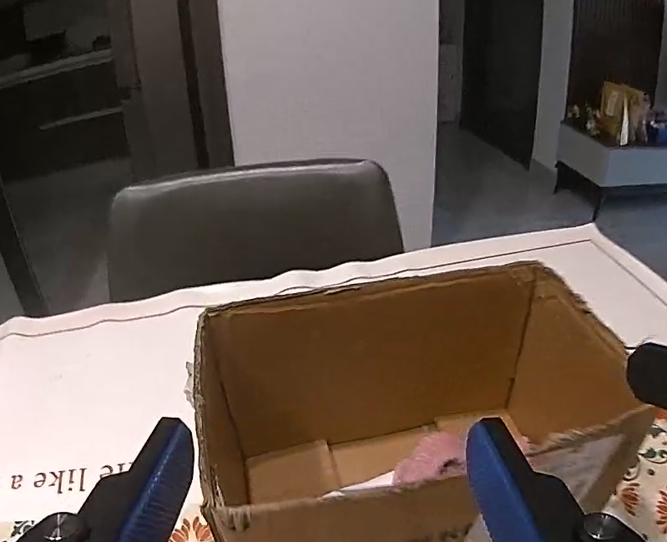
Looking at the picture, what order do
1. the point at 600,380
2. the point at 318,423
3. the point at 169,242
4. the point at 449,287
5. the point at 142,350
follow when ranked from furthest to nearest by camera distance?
the point at 169,242
the point at 142,350
the point at 318,423
the point at 449,287
the point at 600,380

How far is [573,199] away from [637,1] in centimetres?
117.4

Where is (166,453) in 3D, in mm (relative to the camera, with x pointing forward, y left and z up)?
(104, 37, -40)

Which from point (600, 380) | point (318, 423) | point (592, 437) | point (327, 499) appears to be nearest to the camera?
point (327, 499)

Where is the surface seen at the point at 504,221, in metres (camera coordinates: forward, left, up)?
(2.297, -0.796, 0.234)

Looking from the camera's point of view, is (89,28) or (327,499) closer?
(327,499)

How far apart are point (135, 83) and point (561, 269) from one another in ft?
4.339

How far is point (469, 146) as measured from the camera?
318.2 centimetres

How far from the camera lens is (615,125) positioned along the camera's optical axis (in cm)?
210.2

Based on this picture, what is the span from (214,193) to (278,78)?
77.2 centimetres

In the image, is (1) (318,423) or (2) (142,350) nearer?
(1) (318,423)

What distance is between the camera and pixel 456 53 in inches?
131.22

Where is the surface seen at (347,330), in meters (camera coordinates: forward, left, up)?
(0.332, -0.009, -0.038)

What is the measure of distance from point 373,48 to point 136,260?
0.964 meters

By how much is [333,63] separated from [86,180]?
2.270 metres

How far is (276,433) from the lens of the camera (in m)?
0.369

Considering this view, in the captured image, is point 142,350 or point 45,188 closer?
point 142,350

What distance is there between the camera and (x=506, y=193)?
256.9 centimetres

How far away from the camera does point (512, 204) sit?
2.461 meters

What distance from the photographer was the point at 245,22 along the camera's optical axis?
3.856ft

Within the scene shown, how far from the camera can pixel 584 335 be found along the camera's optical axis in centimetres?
29.1

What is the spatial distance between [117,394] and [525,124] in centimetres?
287.0

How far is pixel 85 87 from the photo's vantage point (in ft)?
9.205
